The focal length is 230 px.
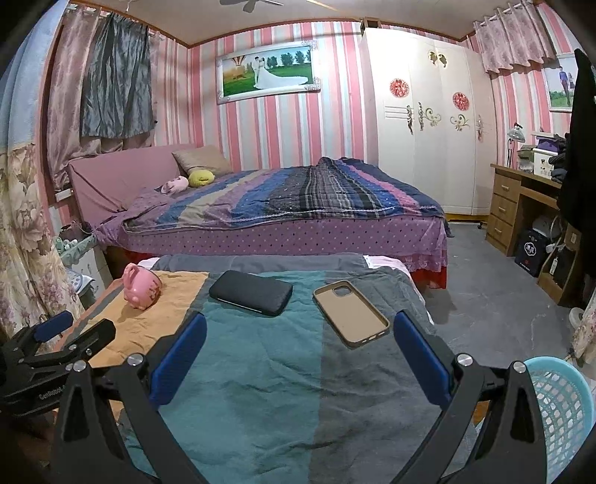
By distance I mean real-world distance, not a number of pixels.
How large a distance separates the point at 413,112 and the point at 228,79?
2.28 metres

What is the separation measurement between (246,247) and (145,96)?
196.5 centimetres

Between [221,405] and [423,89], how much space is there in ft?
8.77

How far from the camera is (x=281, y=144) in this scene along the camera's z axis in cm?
266.4

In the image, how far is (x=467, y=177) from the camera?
194.4 cm

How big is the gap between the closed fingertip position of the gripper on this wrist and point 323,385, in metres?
0.18

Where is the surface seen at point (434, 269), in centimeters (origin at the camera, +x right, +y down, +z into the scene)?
(61.2, 11.1, 89.8)

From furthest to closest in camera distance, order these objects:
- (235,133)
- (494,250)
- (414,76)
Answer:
(235,133) → (414,76) → (494,250)

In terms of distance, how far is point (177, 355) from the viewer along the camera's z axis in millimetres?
78

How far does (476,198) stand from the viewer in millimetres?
2002

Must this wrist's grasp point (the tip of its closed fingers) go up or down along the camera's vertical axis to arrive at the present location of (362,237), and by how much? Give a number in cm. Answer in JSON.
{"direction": "up", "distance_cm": 6.7}

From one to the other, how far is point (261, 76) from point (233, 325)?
2.99 metres

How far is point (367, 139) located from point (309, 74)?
43.13 inches

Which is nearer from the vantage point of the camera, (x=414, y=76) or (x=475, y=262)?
(x=475, y=262)

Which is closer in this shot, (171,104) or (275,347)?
(275,347)

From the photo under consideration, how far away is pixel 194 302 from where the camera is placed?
405 mm

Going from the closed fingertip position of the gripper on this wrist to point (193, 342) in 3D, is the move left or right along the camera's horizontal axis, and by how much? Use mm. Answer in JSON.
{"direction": "left", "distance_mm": 51}

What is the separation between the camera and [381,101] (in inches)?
71.30

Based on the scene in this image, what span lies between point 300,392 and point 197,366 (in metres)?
0.15

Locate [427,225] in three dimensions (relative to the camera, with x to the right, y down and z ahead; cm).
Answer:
(54.7, -8.4, 86.7)

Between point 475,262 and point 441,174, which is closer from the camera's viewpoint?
point 475,262

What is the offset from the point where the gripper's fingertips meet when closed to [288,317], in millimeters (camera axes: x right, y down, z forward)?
(-18, 82, 236)

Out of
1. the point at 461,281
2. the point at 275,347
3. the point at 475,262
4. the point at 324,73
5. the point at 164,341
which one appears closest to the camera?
the point at 164,341

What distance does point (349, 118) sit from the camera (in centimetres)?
243.8

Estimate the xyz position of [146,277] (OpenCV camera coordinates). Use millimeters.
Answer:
(-308, 66, 387)

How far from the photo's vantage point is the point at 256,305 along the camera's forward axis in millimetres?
382

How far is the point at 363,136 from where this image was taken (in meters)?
2.51
